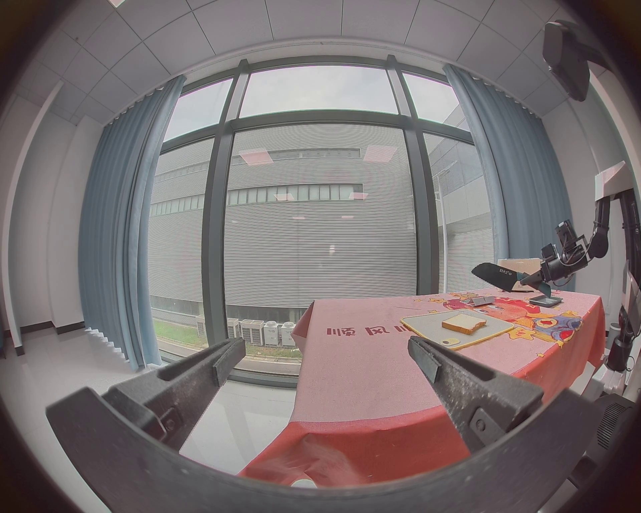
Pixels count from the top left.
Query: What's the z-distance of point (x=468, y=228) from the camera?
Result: 1098mm
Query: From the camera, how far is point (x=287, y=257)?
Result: 1174mm
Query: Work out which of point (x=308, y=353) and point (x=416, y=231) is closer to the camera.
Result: point (x=308, y=353)
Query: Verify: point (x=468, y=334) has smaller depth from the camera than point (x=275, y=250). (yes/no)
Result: yes
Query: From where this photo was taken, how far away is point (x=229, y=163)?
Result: 1194mm
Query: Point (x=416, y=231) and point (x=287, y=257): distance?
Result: 931mm
